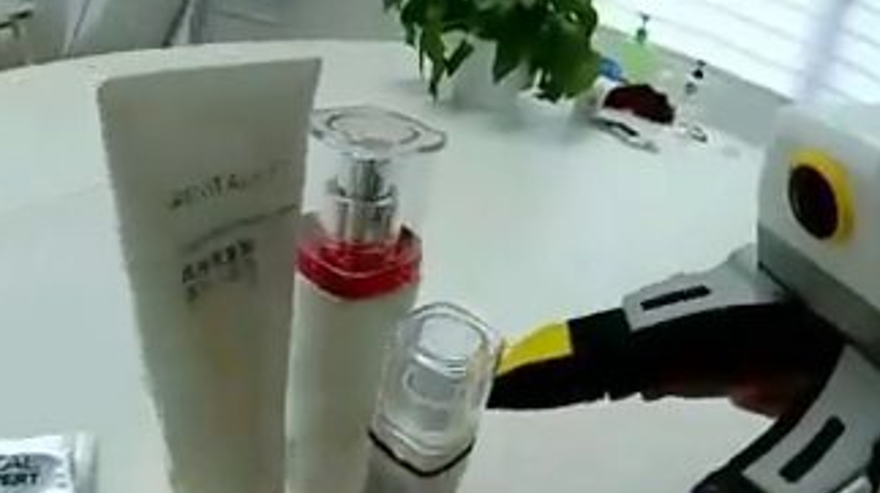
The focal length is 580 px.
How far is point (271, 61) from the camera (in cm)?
12.2
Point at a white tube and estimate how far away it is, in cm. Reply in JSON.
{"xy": [208, 142], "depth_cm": 11.6}
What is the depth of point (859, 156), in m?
0.12
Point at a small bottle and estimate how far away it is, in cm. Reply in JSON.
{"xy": [437, 379], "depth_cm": 15.9}
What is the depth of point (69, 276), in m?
0.34
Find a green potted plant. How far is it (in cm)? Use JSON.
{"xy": [510, 4], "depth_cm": 78.5}
